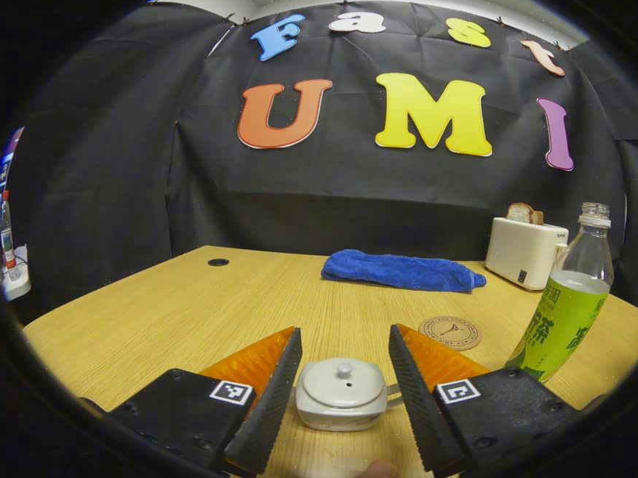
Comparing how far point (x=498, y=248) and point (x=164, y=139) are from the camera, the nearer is point (x=498, y=248).
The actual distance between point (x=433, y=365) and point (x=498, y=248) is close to 0.51 metres.
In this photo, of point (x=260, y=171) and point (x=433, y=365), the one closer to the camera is point (x=433, y=365).
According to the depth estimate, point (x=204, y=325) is 0.26 metres from the camera.
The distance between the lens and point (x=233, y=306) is 0.33 metres.
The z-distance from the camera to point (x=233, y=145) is 0.65 metres.
